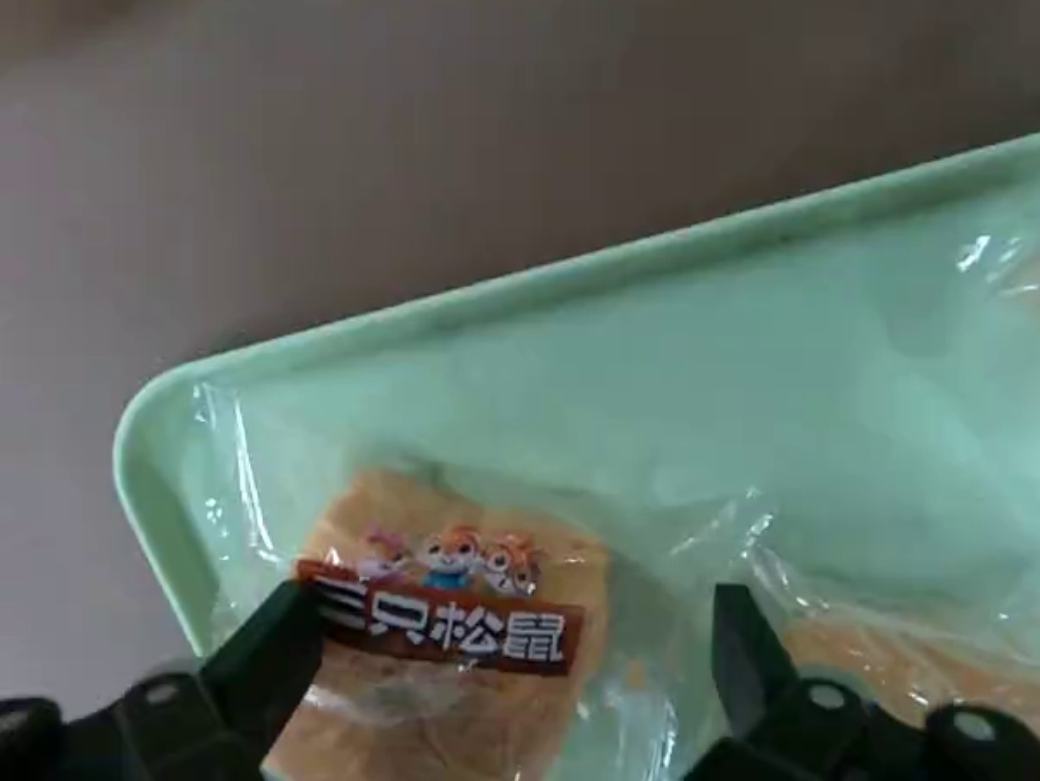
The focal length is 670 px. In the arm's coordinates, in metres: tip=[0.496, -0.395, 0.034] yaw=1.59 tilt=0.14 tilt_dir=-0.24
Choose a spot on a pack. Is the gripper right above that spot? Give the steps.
Pack: at (453, 617)
Spot straight below the gripper: (520, 593)
Error right in the picture ~ -0.013 m
Error up in the picture ~ 0.002 m
Picture right, in the arm's axes = (cos(yaw), sin(yaw)) = (cos(1.59), sin(1.59)) = (-0.019, 1.000)
Picture up, in the arm's axes = (-sin(yaw), cos(yaw)) = (-1.000, -0.019)
Move = error right * picture right + error up * picture up = -0.013 * (-0.019, 1.000) + 0.002 * (-1.000, -0.019) = (-0.002, -0.013) m
Goal = tip + move = (0.496, -0.395) + (-0.002, -0.013) = (0.494, -0.408) m
Length of the move = sqrt((-0.002)**2 + (-0.013)**2) = 0.013 m
Lined up (within 0.02 m)? 0.013 < 0.02, so yes
